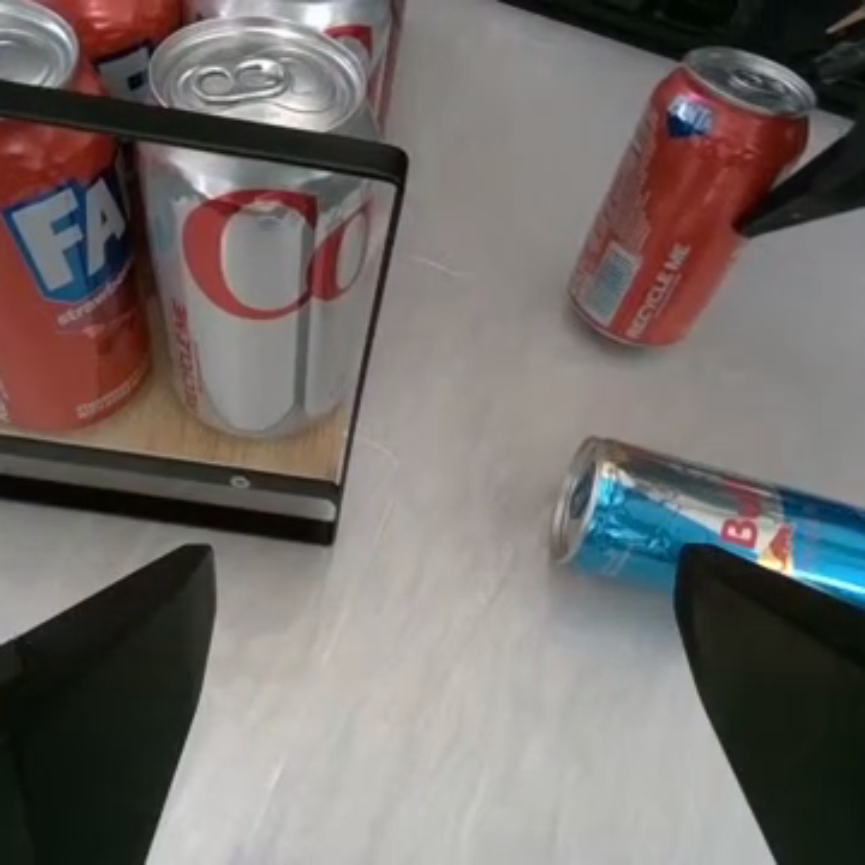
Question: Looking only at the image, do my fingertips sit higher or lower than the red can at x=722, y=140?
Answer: lower

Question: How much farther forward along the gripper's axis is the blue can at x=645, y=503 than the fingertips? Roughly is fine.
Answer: ~16 cm

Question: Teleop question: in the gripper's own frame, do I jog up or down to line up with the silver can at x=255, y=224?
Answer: up

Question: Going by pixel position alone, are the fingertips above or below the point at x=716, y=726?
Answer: above

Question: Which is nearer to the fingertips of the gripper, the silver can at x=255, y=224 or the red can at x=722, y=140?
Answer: the silver can

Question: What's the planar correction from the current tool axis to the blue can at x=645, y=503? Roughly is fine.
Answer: right by 9 cm, down by 6 cm

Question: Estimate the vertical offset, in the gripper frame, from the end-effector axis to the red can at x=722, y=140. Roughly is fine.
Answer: up by 6 cm

